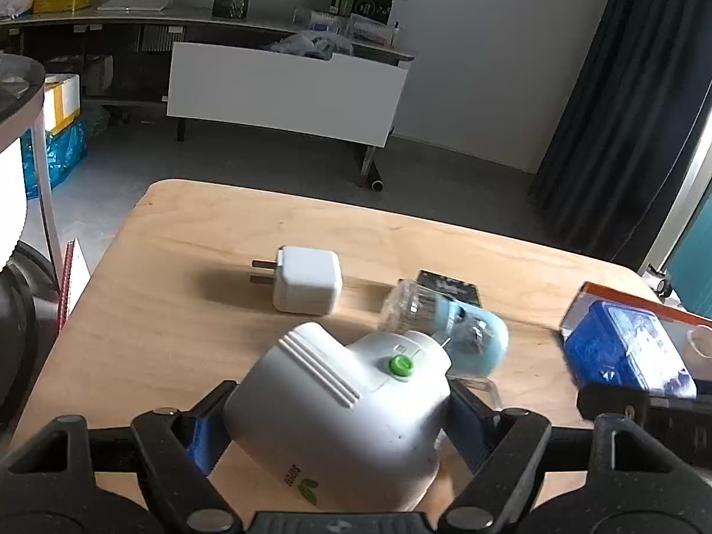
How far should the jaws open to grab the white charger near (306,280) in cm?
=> 4.3
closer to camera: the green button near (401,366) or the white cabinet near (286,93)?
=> green button
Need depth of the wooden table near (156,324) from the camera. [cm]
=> 24.3
